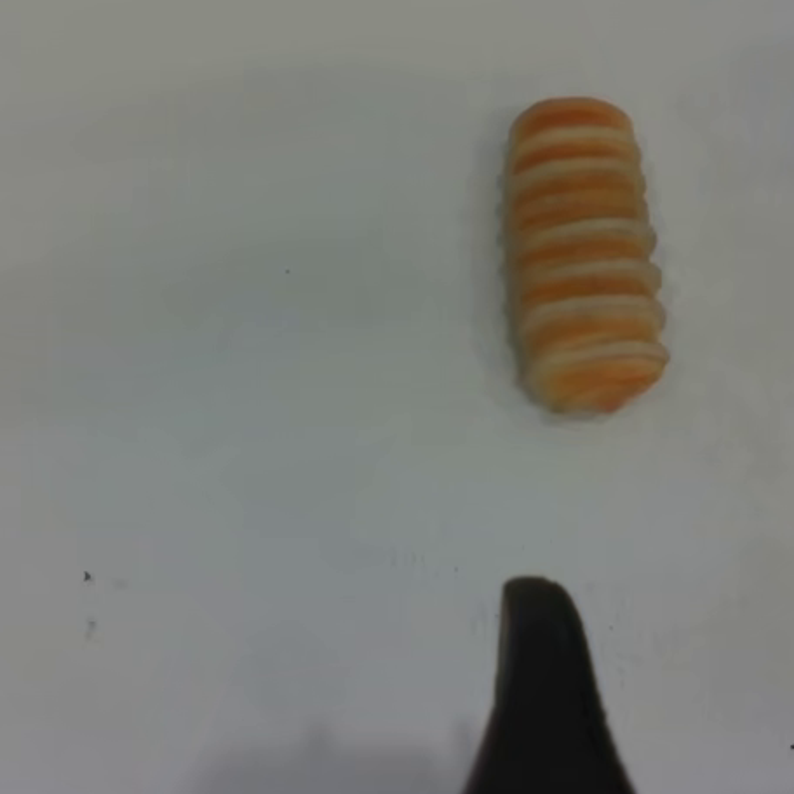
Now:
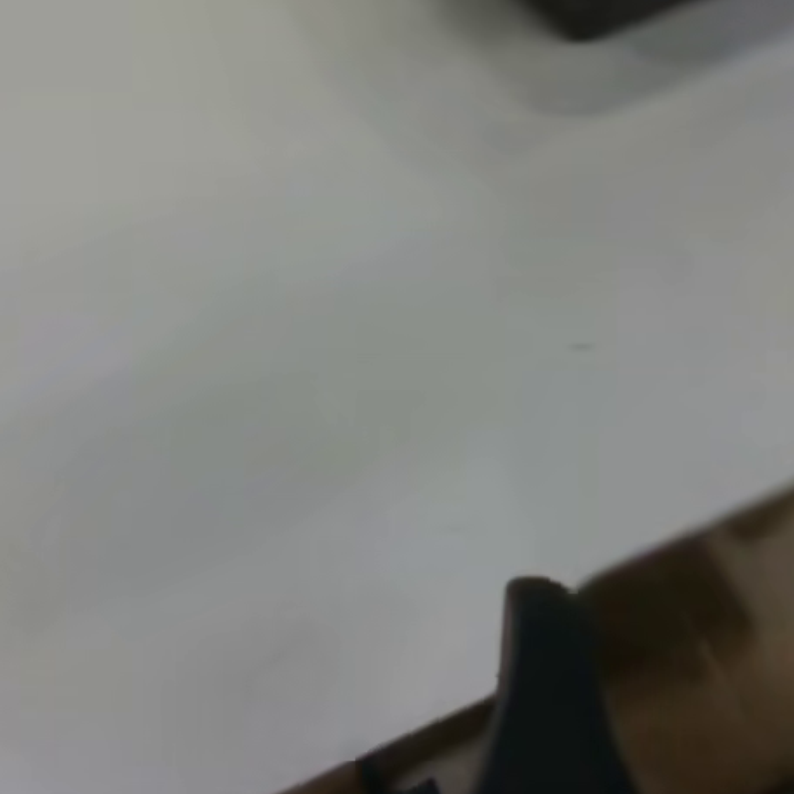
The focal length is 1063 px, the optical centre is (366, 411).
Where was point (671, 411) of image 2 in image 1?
out of view
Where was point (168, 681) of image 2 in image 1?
out of view
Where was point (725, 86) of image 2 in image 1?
out of view
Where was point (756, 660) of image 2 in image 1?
out of view
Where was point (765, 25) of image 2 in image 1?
out of view
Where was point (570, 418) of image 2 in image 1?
out of view
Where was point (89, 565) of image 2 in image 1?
out of view
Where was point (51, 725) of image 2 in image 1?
out of view
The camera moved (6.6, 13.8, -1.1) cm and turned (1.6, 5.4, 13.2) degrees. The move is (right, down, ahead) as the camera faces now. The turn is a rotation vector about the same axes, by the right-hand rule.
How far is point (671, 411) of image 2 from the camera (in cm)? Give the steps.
In image 1: out of view, so can't triangulate
Depth ≈ 43.8 cm
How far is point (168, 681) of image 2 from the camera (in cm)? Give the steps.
In image 1: out of view, so can't triangulate
Depth ≈ 40.1 cm
